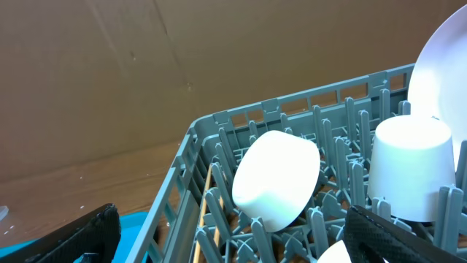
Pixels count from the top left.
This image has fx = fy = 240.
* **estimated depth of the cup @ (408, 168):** 20.9 cm
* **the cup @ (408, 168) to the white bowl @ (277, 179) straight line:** 11.6 cm
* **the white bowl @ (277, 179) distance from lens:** 22.8 cm
